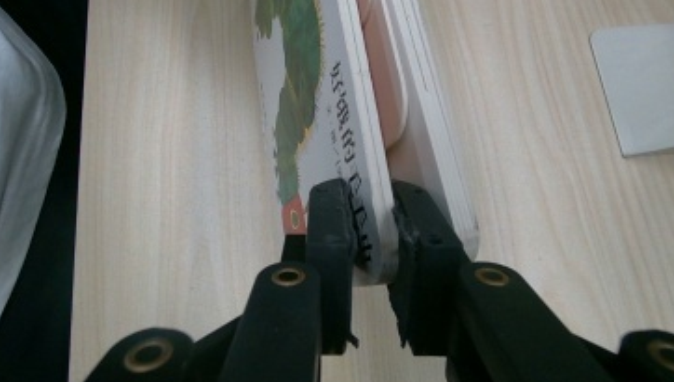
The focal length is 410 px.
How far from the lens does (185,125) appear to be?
0.221 metres

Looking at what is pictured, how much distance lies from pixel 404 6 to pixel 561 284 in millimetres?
178

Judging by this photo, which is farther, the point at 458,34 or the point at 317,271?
the point at 458,34

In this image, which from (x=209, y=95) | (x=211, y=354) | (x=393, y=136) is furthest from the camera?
(x=209, y=95)

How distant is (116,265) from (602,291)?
253 mm

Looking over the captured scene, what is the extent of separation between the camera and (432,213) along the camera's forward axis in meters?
0.086

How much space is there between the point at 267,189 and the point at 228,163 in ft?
0.085

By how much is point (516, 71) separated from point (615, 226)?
0.103 metres

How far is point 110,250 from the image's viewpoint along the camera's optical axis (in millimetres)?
203

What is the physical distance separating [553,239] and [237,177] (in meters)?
0.174

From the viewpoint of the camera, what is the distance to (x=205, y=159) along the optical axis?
8.56 inches

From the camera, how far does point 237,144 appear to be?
22.1cm

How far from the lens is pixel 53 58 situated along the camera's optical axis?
0.274 metres

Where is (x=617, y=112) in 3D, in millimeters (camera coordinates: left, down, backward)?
(-166, -46, -241)

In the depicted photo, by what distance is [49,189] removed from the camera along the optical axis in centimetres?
25.1

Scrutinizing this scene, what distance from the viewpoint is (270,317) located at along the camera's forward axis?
61 mm

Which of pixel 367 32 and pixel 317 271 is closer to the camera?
pixel 317 271

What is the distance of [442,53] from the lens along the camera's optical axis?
242 mm

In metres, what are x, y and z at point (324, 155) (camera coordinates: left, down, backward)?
(0.004, -0.012, -0.135)

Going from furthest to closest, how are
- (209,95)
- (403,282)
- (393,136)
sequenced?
(209,95), (393,136), (403,282)

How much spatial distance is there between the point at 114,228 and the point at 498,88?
0.227 metres

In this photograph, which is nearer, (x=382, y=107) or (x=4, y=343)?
(x=382, y=107)

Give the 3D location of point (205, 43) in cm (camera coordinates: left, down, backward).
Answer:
(7.7, -8.6, -23.3)
